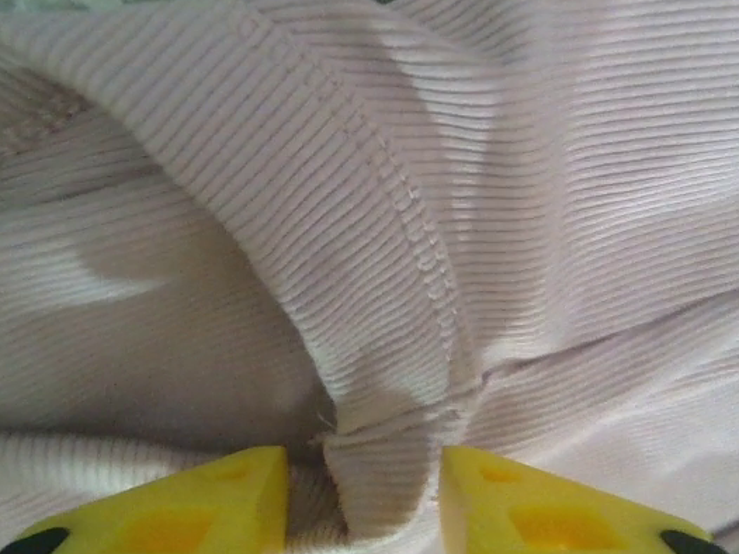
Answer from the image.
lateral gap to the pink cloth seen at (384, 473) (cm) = right: 0.4
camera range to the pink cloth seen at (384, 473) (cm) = 9.3
